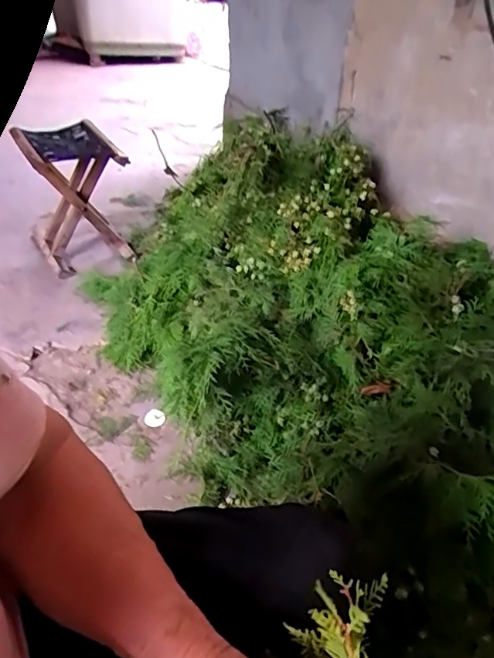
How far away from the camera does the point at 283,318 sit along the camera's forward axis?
1.037 metres

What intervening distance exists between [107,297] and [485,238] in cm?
89.8

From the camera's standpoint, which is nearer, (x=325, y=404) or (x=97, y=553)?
(x=97, y=553)

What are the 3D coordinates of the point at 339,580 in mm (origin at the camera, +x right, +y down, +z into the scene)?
(60, 163, 313)

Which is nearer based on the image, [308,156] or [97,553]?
[97,553]

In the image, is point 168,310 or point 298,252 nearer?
point 298,252

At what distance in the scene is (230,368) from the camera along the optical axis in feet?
3.325

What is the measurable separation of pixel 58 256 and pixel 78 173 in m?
0.242

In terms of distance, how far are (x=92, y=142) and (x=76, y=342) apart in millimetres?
568

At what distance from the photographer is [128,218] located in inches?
67.44

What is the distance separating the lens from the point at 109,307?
1.264 meters

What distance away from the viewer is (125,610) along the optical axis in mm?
285

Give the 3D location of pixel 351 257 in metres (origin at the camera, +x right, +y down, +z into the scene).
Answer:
(0.206, -0.141, 0.973)

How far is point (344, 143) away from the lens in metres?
1.153

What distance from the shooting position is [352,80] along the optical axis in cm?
125.4

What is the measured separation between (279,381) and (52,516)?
0.687 metres

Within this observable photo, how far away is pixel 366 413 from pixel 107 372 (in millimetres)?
612

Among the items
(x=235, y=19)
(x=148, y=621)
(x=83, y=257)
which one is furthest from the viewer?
(x=235, y=19)

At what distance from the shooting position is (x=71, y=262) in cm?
144.2

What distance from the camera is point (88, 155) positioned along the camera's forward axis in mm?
1376

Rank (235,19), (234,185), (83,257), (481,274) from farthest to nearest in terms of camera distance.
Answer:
(235,19), (83,257), (234,185), (481,274)

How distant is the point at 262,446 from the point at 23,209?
153.1 cm

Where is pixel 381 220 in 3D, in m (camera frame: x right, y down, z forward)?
(0.308, -0.248, 1.129)
